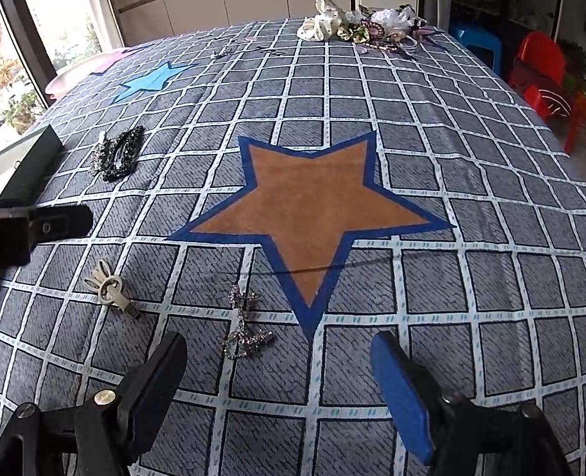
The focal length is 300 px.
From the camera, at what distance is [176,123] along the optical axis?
25.3 centimetres

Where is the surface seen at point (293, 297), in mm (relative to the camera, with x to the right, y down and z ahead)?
(0, 28, 142)

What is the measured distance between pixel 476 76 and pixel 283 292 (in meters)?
0.400

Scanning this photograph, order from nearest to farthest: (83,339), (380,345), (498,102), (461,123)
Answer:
(380,345) → (83,339) → (461,123) → (498,102)

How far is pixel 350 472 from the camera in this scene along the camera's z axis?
9.2 cm

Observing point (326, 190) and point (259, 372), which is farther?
point (326, 190)

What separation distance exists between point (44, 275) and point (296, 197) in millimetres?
187

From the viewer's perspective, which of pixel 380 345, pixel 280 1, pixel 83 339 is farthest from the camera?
pixel 280 1

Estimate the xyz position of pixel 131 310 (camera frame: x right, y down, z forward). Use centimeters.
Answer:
(-8.4, 3.7, 13.8)

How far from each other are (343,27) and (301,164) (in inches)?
12.60

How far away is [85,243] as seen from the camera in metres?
0.175

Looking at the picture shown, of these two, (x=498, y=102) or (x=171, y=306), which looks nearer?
(x=171, y=306)

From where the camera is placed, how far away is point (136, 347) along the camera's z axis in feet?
0.424

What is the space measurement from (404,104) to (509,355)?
22.6 cm

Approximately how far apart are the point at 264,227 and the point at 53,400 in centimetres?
16.2

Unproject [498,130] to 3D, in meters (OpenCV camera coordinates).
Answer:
(0.199, -0.107, 0.229)

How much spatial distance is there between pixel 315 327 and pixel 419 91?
26.4cm

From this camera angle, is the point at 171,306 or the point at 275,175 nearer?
the point at 171,306

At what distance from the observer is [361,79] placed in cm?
28.6

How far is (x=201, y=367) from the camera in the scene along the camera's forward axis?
0.123 meters

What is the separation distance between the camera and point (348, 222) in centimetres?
16.7

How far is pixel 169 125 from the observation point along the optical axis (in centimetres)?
25.1

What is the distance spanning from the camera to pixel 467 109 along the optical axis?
0.821 ft
